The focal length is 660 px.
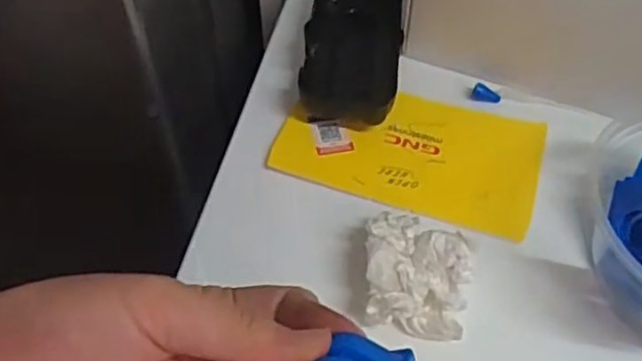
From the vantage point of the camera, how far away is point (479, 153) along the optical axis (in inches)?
13.70

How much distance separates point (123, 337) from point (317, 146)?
0.530ft

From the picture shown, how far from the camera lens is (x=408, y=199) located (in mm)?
333

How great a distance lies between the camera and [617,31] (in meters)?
0.32

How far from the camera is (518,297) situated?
303 millimetres

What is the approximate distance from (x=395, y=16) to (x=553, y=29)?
94 mm

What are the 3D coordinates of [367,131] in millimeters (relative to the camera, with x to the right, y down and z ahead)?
(25, -27, 355)

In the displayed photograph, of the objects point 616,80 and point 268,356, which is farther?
point 616,80

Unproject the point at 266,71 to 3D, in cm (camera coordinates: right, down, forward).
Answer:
(-3.1, -6.2, 37.8)

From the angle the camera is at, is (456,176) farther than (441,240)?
Yes

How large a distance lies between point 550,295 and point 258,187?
0.15 metres

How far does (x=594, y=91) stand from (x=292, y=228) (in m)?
0.18

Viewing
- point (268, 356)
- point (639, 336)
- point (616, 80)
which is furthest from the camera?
point (616, 80)

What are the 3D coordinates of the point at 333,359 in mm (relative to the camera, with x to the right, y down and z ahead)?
(4, 56, 213)

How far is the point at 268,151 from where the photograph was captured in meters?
0.35

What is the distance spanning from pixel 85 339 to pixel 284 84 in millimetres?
197

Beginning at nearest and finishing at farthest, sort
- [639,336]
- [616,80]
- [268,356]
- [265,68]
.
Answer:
[268,356], [639,336], [616,80], [265,68]

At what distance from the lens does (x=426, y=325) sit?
0.939 feet

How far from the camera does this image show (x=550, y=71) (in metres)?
0.36

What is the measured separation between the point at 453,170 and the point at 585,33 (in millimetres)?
99

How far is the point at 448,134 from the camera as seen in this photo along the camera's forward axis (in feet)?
1.17

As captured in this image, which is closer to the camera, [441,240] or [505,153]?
[441,240]

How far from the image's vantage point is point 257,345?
0.712ft
